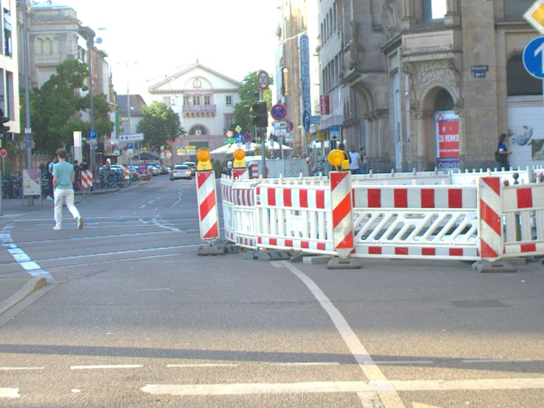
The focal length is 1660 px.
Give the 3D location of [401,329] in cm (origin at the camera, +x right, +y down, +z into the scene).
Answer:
(109, 106, 1414)

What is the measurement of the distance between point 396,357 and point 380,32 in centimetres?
5105

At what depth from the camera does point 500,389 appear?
10.6m

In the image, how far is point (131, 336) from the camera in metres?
13.8

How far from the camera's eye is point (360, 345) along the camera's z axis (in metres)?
13.0

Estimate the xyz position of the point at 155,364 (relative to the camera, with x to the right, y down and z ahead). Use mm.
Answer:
(-841, 1147, 11977)

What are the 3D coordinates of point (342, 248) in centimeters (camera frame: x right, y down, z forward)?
(96, 59, 2244)

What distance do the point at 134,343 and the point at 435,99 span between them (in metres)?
40.0

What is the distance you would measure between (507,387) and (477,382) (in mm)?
310

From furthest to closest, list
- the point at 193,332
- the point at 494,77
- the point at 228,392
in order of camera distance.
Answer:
the point at 494,77 > the point at 193,332 > the point at 228,392

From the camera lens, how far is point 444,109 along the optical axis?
173 feet

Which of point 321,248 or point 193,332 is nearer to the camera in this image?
point 193,332

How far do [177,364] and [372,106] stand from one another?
2581 inches

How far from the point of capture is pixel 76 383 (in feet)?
36.3

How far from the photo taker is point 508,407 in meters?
9.83

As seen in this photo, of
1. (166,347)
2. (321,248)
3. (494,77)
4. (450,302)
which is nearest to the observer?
(166,347)

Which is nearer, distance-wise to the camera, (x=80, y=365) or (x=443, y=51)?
(x=80, y=365)

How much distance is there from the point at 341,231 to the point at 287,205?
1254 millimetres

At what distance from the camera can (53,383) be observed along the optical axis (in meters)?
11.0

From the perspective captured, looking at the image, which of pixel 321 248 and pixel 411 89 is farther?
pixel 411 89

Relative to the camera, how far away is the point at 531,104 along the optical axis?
51.7 m

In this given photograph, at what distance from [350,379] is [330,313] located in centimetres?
435

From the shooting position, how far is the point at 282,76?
1910 inches
